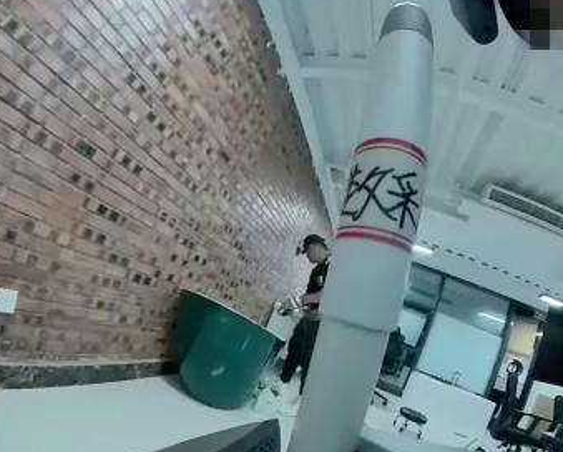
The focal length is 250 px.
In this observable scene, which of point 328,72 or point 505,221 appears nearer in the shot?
point 328,72

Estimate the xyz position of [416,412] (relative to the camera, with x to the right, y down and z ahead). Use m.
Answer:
(1.420, 1.899, 1.917)

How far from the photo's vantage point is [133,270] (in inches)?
47.46

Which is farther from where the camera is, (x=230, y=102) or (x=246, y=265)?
(x=246, y=265)

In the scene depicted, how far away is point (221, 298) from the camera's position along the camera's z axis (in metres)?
1.973

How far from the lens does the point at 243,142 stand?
5.790 ft

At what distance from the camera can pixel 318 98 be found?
257.7 cm

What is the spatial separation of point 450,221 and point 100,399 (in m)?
3.931

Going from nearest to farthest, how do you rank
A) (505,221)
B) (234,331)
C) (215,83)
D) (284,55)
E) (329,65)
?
1. (234,331)
2. (215,83)
3. (284,55)
4. (329,65)
5. (505,221)

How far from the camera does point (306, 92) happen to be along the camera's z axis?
2.553m

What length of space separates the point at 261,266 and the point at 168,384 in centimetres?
138.3

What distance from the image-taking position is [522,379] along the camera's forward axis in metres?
3.065

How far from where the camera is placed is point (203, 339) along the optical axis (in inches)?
49.64

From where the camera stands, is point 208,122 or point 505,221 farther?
point 505,221

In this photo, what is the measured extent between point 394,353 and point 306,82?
3726mm

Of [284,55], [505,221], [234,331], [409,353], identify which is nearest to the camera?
[234,331]

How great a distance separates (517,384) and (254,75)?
3614 mm

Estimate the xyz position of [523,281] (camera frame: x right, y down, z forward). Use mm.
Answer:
(4717, 809, 3575)

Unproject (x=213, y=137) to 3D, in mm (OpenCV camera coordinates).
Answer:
(-404, -539, 1513)

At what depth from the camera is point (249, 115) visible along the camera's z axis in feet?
5.733

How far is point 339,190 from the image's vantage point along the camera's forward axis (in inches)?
144.69

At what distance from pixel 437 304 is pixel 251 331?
14.574 ft

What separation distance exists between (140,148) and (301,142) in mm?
1712
